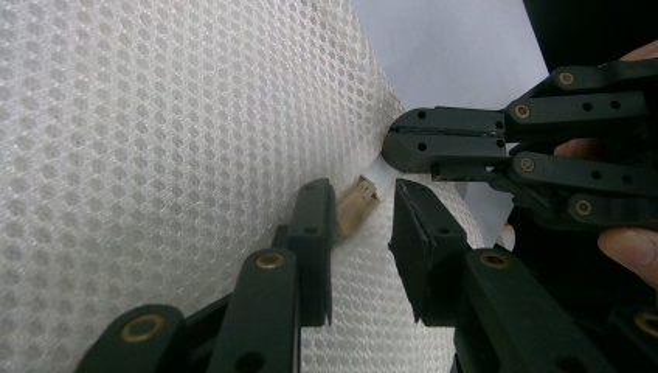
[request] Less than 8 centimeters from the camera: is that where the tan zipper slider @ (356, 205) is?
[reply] No.
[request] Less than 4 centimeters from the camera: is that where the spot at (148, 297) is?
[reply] No.
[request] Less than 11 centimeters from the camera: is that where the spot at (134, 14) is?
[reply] Yes.
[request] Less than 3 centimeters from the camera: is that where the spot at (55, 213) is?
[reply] No.
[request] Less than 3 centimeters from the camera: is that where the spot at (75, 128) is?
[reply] No.
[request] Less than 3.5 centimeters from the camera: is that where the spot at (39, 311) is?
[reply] No.
